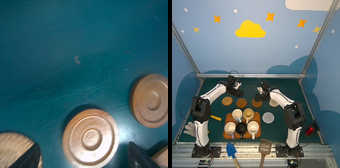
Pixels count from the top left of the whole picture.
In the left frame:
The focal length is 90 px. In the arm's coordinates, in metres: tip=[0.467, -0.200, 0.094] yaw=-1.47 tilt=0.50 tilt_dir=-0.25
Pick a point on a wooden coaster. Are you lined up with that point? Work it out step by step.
Wooden coaster: pixel (90, 138)
Going straight down, the gripper lands at: (74, 123)
Offset right in the picture ≈ 0.029 m
Offset up in the picture ≈ -0.029 m
Picture right, in the arm's axes = (cos(yaw), sin(yaw)) = (cos(-1.47), sin(-1.47)) = (0.101, -0.995)
Picture up, in the arm's axes = (-sin(yaw), cos(yaw)) = (0.995, 0.101)
Move = offset right * picture right + offset up * picture up = 0.029 * (0.101, -0.995) + (-0.029) * (0.995, 0.101) = (-0.026, -0.032) m
New position = tip + move = (0.467, -0.200) + (-0.026, -0.032) = (0.441, -0.232) m
Length of the move = sqrt((-0.026)^2 + (-0.032)^2) = 0.041 m
Lined up (within 0.02 m)? 0.041 >= 0.02, so no
